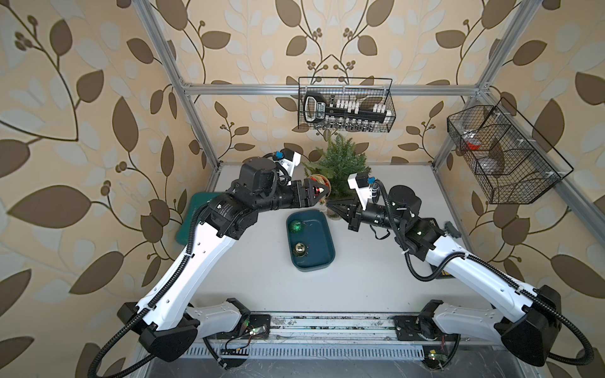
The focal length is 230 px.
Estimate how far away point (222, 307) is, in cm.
61.3
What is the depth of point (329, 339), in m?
0.75
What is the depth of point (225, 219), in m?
0.42
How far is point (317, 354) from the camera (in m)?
0.71
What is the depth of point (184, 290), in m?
0.39
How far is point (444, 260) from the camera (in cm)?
48.1
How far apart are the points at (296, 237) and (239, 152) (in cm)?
56.6
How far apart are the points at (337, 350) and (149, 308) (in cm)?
57.3
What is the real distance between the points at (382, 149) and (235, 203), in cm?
94.2
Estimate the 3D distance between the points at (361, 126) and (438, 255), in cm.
56.4
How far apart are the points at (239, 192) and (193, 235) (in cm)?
11.4
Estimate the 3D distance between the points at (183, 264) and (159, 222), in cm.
55.4
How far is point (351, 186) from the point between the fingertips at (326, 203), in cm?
10.3
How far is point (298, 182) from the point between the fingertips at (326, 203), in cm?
15.1
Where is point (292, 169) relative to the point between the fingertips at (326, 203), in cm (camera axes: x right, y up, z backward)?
-8.8, 8.8, 9.1
